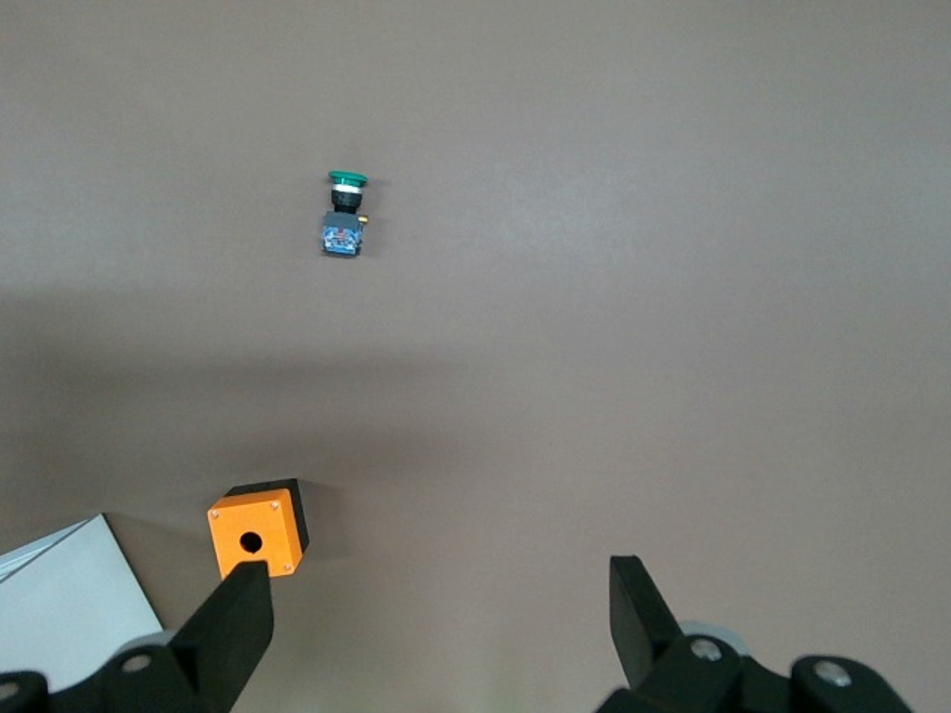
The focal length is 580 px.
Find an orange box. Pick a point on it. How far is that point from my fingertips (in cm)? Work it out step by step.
Where the fingertips would meet: pixel (441, 568), depth ≈ 16.4 cm
Orange box: pixel (253, 526), depth ≈ 56.2 cm
Forward = object depth − fingertip depth = 56.2 − 16.4 = 39.8 cm
Right of the fingertips ≈ -21.1 cm
Down from the fingertips ≈ 10.5 cm
Distance = √(forward² + right² + down²) = √(39.8² + (-21.1)² + 10.5²) = 46.3 cm
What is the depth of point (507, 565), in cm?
64.8
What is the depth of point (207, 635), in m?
0.115
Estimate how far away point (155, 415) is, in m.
0.605
